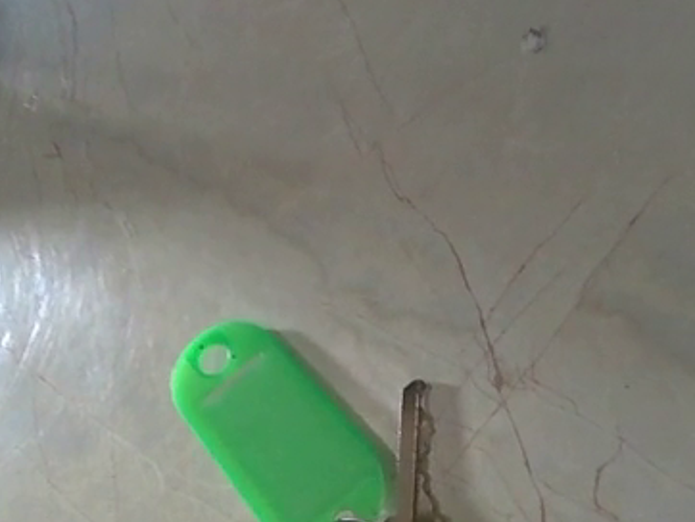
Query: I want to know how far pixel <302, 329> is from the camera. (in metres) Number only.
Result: 0.134
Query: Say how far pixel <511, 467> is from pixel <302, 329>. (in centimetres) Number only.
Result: 4.3
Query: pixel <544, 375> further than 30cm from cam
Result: nope
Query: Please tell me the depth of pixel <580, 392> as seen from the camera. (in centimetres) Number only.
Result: 11.0
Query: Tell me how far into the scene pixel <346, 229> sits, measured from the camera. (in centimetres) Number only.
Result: 13.4
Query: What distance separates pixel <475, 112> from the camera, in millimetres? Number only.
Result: 127
